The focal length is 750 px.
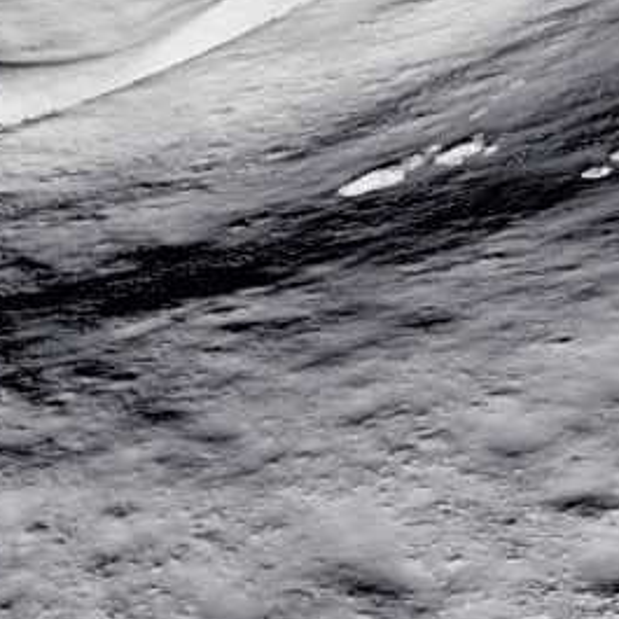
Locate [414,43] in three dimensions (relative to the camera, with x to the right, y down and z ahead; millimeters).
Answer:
(5309, -14616, 43442)

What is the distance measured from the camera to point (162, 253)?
2407cm

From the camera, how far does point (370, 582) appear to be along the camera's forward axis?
8.45 metres

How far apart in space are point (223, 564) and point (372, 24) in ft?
152

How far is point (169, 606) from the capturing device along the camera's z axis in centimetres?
870

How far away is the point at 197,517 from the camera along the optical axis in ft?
32.9

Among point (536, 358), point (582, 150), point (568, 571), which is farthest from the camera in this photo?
point (582, 150)

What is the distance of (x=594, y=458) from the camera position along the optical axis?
9305 millimetres

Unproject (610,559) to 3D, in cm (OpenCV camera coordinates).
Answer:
(282, 245, 806)

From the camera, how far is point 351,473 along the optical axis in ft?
33.2

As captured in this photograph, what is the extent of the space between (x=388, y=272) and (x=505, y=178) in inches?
214

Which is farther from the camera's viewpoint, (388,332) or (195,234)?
(195,234)

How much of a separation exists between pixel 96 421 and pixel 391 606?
7093mm

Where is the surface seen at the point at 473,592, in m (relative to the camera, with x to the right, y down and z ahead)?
(1.57, 2.87, 8.06)

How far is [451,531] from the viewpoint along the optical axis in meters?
8.83

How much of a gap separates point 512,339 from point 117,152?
116 ft

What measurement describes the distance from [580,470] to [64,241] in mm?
24395

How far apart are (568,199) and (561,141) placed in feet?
17.3

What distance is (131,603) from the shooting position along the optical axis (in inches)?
348

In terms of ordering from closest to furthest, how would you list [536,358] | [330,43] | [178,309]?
[536,358], [178,309], [330,43]

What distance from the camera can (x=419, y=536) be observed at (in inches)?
350

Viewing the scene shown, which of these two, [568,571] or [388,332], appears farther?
[388,332]

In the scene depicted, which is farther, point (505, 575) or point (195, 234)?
point (195, 234)
